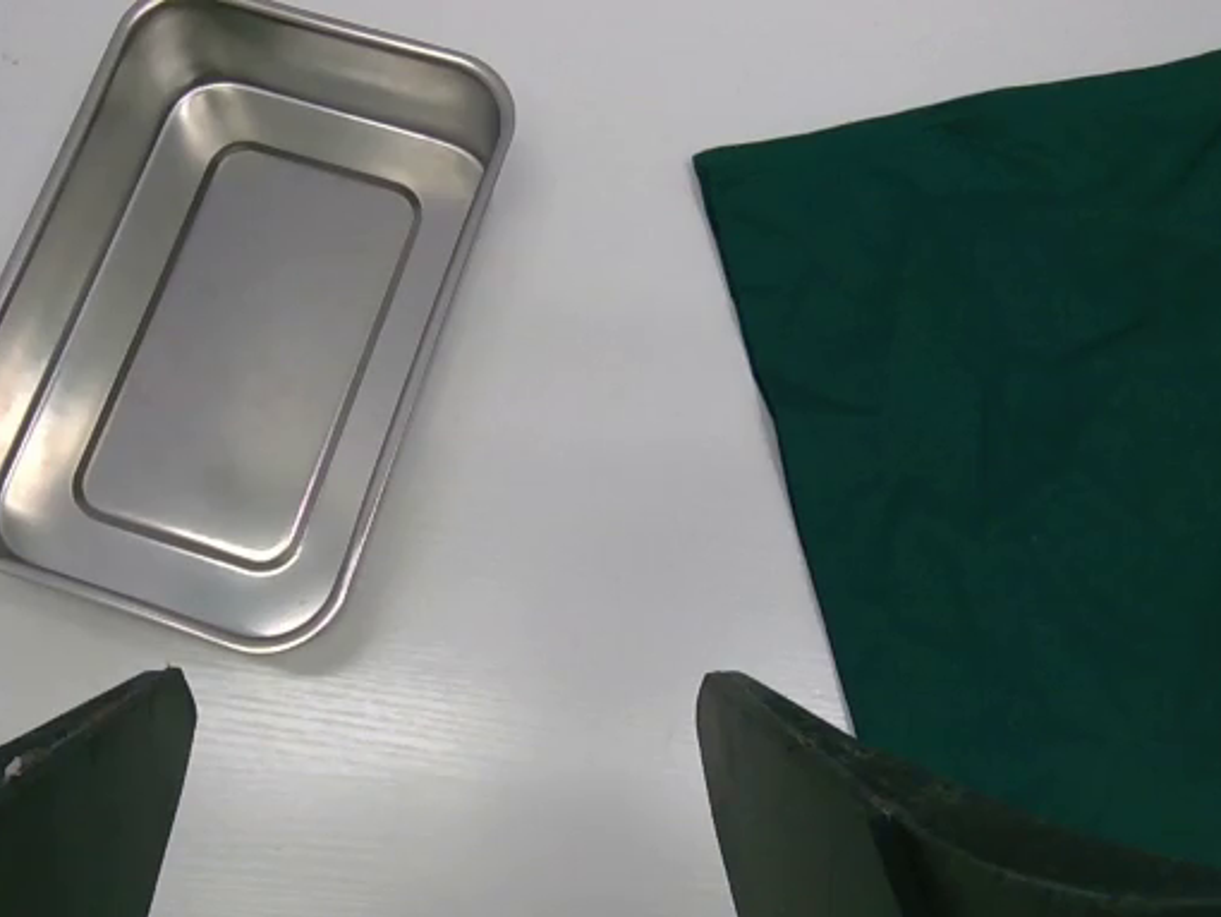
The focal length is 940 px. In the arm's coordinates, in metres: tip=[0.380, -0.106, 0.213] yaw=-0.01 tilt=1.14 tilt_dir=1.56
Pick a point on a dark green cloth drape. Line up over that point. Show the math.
Dark green cloth drape: pixel (985, 286)
Going straight down, the gripper lands at: (464, 770)
Offset right in the image ≈ 0.213 m
Offset up in the image ≈ 0.190 m
Image right, in the arm's axes = (cos(yaw), sin(yaw)) = (cos(-0.01), sin(-0.01)) = (1.000, -0.010)
Image up, in the arm's axes = (-sin(yaw), cos(yaw)) = (0.010, 1.000)
Move = offset right × image right + offset up × image up = 0.213 × (1.000, -0.010) + 0.190 × (0.010, 1.000) = (0.215, 0.188) m
New position = tip + move = (0.380, -0.106) + (0.215, 0.188) = (0.595, 0.082) m
Distance to move = √(0.215² + 0.188²) = 0.286 m
Already lined up (within 0.02 m)? 0.286 ≥ 0.02, so no
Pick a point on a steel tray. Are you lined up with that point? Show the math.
Steel tray: pixel (166, 432)
Going straight down, the gripper lands at: (464, 770)
Offset right in the image ≈ -0.117 m
Offset up in the image ≈ 0.133 m
Image right, in the arm's axes = (cos(yaw), sin(yaw)) = (cos(-0.01), sin(-0.01)) = (1.000, -0.010)
Image up, in the arm's axes = (-sin(yaw), cos(yaw)) = (0.010, 1.000)
Move = offset right × image right + offset up × image up = -0.117 × (1.000, -0.010) + 0.133 × (0.010, 1.000) = (-0.116, 0.134) m
New position = tip + move = (0.380, -0.106) + (-0.116, 0.134) = (0.264, 0.028) m
Distance to move = √((-0.116)² + 0.134²) = 0.177 m
Lined up (within 0.02 m)? 0.177 ≥ 0.02, so no
